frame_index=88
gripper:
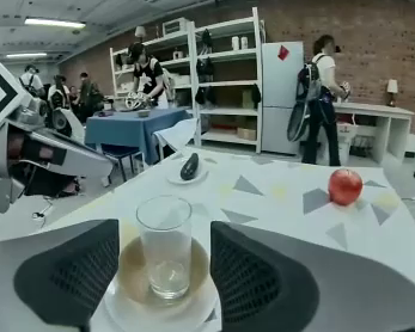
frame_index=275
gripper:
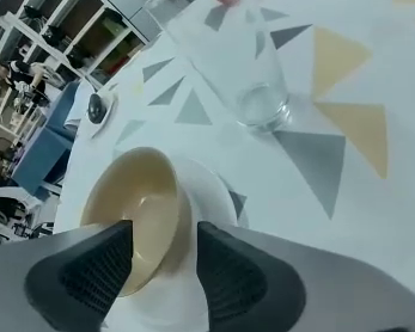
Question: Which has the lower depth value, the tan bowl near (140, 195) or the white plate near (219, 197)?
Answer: The white plate.

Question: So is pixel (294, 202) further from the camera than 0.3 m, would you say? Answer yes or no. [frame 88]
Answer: Yes.

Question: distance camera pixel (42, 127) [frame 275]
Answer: About 0.85 m.

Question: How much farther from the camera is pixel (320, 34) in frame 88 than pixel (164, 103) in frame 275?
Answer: 1.85 m.

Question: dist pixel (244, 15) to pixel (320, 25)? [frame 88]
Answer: About 1.20 m.

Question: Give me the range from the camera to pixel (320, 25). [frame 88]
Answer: About 2.04 m.

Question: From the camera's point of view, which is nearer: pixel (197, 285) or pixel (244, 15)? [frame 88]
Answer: Pixel (197, 285).

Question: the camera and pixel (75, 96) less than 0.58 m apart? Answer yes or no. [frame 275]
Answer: No.

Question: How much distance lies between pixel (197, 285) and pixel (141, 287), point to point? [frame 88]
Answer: About 0.07 m.

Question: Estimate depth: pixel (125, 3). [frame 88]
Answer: About 2.44 m.

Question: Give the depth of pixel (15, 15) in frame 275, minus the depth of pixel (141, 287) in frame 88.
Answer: 0.71 m.

